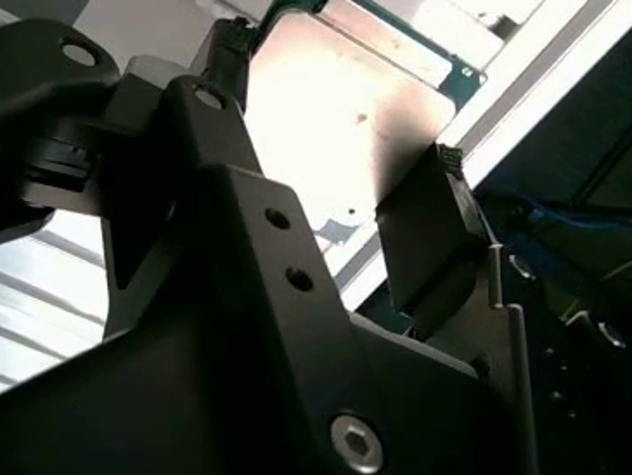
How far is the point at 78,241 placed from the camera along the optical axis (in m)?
0.336

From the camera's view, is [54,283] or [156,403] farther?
[54,283]

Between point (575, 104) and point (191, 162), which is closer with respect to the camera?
point (191, 162)

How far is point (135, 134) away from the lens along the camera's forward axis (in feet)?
0.347

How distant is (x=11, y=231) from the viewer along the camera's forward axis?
0.101 meters

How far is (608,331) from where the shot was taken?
126 millimetres

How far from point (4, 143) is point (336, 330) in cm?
5.3

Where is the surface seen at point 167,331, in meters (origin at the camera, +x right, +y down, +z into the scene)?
(-0.017, 0.011, 0.078)

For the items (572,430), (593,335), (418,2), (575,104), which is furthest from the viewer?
(575,104)

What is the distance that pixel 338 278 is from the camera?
1.160ft

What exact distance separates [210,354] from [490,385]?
4.4 cm

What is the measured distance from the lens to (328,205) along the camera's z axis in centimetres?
16.3

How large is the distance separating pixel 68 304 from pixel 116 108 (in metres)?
0.281

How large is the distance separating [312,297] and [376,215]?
87 mm

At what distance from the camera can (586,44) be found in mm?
277

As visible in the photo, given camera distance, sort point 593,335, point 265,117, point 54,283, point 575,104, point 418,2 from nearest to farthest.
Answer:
point 593,335
point 265,117
point 418,2
point 54,283
point 575,104

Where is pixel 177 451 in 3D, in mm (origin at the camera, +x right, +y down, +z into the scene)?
(-14, 21, 66)

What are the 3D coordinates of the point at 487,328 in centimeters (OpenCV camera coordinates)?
(2.8, 1.5, 11.3)

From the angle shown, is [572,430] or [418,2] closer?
[572,430]

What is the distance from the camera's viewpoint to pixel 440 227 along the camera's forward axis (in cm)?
14.4

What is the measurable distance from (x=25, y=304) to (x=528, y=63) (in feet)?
0.907

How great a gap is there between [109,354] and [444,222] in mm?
88

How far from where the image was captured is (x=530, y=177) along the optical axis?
50.94 inches
